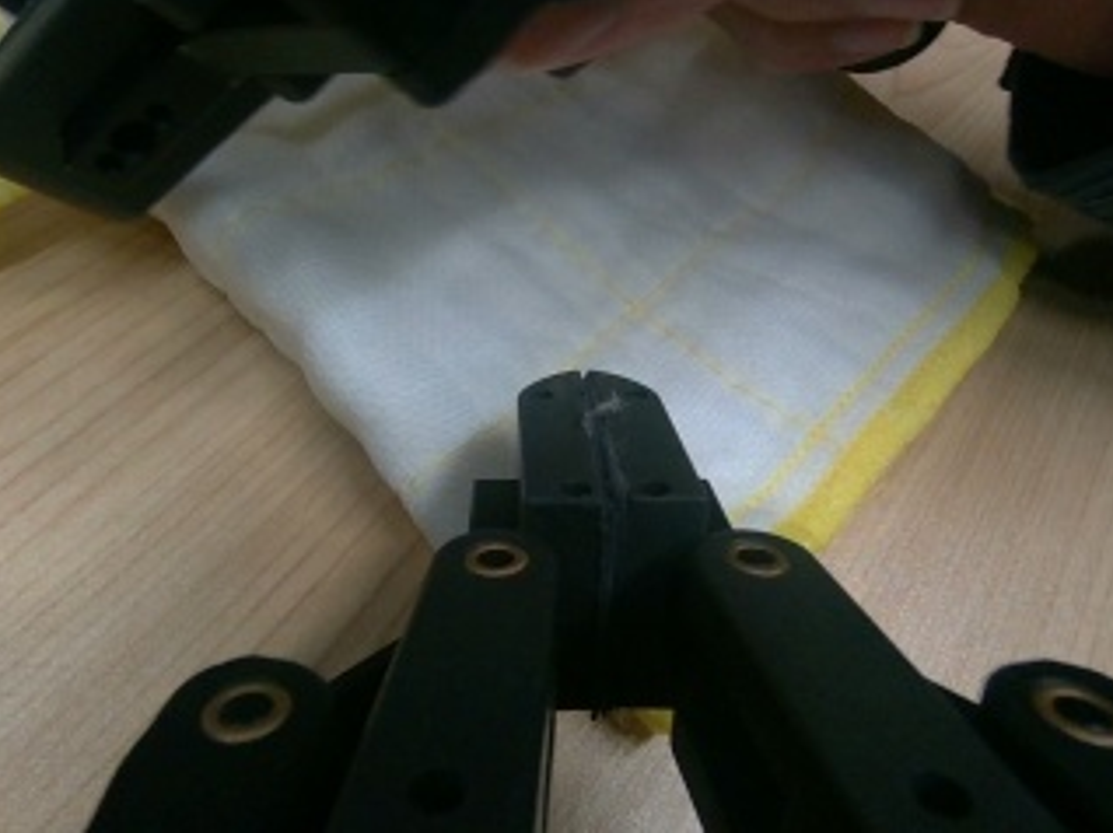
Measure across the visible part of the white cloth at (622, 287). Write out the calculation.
Physical size ≈ 15.4 cm
Opposite edges: (218, 283), (1012, 291)
Size in the image = √((1012 - 218)² + (291 - 283)²) = 794 px
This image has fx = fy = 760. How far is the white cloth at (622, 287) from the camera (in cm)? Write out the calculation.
Distance = focal length × physical size / size in the image = 760 × 15.4 / 794 = 14.7 cm
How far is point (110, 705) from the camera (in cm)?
9.5
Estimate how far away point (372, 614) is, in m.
0.106
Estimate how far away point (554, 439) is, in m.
0.086
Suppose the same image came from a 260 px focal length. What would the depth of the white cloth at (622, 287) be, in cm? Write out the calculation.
Distance = focal length × physical size / size in the image = 260 × 15.4 / 794 = 5.0 cm
